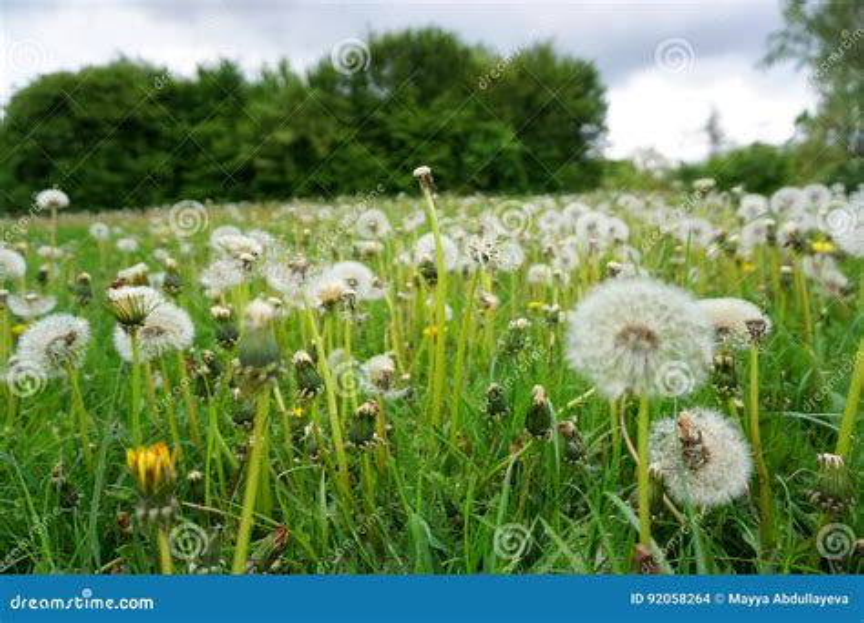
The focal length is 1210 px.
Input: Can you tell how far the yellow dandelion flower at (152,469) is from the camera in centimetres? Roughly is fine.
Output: 45 centimeters.
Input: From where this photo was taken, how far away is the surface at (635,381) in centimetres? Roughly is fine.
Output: 47 centimeters.
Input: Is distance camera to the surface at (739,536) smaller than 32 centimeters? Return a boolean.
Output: False
